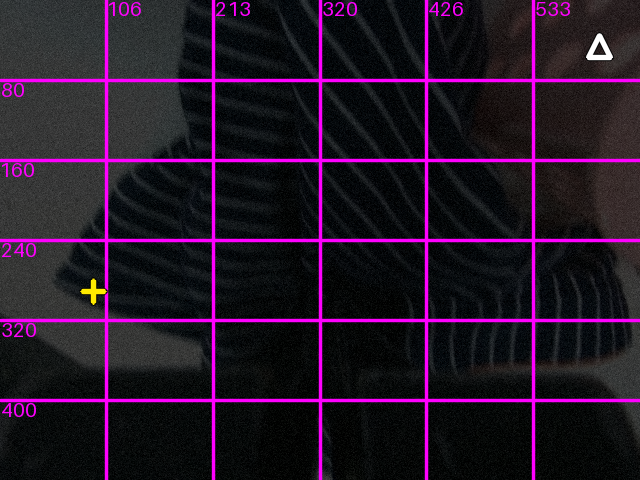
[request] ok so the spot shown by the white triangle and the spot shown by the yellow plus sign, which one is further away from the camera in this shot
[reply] The spot shown by the yellow plus sign, I'd say.
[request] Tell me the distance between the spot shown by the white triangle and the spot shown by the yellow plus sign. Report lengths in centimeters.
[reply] Around 15.0 cm, point to point.
